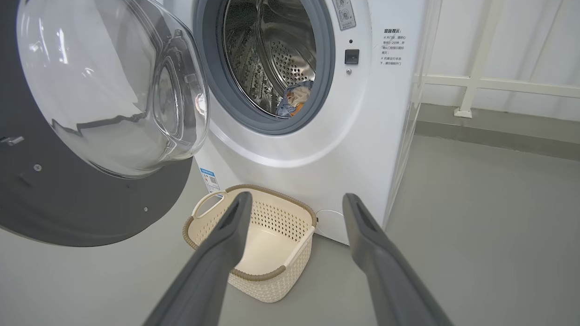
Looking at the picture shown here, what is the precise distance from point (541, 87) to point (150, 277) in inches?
53.98

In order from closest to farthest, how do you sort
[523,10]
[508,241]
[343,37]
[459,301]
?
1. [343,37]
2. [459,301]
3. [508,241]
4. [523,10]

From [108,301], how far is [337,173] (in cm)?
59.8

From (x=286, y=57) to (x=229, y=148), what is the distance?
0.347m

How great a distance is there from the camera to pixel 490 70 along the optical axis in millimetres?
854

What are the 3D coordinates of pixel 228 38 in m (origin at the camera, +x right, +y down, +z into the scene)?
(-0.146, -0.296, 0.535)

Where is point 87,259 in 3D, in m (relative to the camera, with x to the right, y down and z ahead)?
(-0.566, 0.270, 0.617)

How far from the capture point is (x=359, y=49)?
333mm

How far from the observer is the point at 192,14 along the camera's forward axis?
443 mm

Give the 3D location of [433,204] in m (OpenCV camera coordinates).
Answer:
(0.420, 0.123, 0.665)

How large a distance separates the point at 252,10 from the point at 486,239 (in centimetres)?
84.5

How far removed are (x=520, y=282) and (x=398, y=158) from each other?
0.404 m

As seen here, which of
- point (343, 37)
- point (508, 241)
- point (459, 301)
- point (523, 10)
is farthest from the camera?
point (523, 10)

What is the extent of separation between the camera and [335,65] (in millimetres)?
366

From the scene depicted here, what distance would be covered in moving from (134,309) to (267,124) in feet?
1.655

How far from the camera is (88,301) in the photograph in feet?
1.683

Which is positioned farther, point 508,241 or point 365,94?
point 508,241

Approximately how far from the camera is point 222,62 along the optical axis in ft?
1.741

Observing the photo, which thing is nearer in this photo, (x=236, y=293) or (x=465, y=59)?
(x=236, y=293)

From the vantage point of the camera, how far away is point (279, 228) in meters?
0.616

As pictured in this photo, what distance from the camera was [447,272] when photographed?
0.491 m

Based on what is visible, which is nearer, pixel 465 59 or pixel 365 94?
pixel 365 94

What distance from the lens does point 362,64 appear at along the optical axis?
1.116 ft
